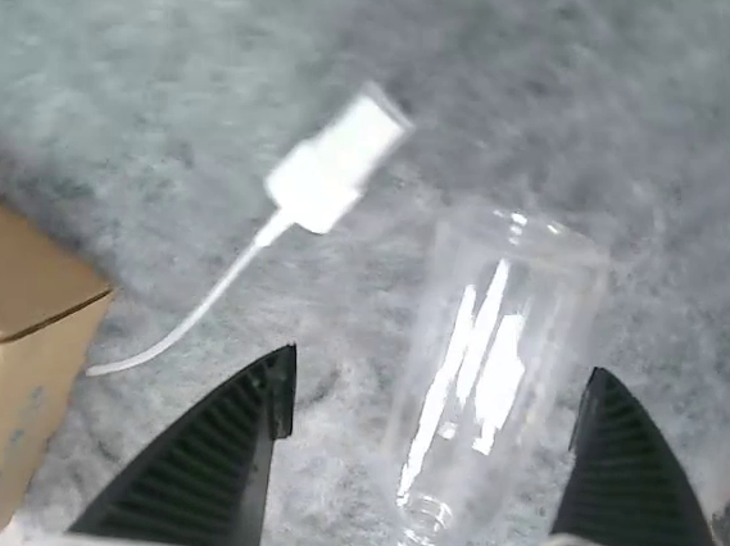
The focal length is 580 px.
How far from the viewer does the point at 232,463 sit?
0.328ft

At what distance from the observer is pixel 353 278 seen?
19.6cm

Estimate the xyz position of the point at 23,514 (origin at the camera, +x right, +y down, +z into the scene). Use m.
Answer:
(-0.161, 0.114, 0.273)

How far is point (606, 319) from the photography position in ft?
0.60

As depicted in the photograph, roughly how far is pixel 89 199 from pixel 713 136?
213mm

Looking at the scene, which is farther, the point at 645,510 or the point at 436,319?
the point at 436,319

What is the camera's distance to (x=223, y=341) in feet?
0.70

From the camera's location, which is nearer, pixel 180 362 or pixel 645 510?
pixel 645 510

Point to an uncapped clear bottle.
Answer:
[488,353]

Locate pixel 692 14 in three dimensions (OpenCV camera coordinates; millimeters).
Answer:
(89, -70, 157)

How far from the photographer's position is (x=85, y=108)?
0.21 meters

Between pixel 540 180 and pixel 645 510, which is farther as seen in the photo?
pixel 540 180

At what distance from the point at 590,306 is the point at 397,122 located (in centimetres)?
8.5

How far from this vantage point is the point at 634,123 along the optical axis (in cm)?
16.6

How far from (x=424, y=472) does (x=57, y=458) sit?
0.17 meters

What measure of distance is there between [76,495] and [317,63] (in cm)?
21.7

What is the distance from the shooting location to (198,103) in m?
0.20

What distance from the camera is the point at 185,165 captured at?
207 millimetres
